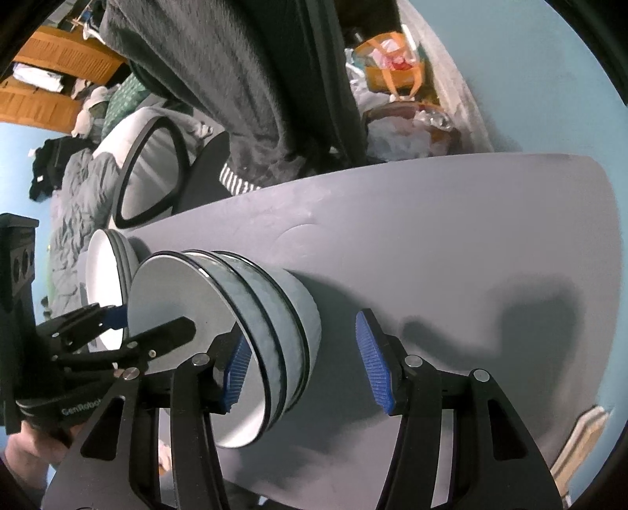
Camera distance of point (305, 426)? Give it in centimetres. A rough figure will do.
17
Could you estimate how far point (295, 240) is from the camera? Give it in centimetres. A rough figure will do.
17
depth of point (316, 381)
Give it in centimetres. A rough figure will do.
17
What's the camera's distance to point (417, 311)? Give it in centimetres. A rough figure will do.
14
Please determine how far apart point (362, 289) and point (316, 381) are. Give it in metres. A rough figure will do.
0.08
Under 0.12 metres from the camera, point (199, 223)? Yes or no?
No
